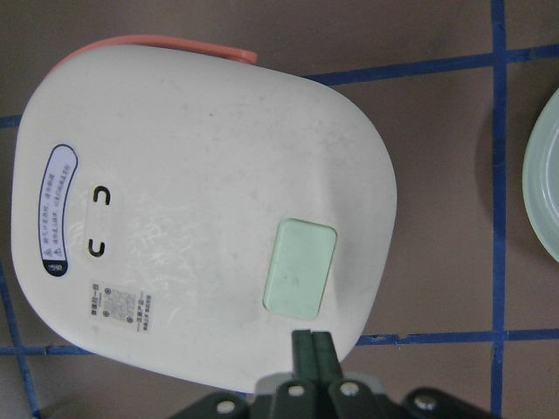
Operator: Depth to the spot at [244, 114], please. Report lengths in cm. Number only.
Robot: 16.8
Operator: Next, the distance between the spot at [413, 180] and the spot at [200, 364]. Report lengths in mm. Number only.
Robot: 232
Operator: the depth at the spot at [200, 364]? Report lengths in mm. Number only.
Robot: 195
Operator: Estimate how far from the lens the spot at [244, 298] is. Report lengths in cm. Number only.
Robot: 18.3
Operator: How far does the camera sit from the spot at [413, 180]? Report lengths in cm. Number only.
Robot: 34.2
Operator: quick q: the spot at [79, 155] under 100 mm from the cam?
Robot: No
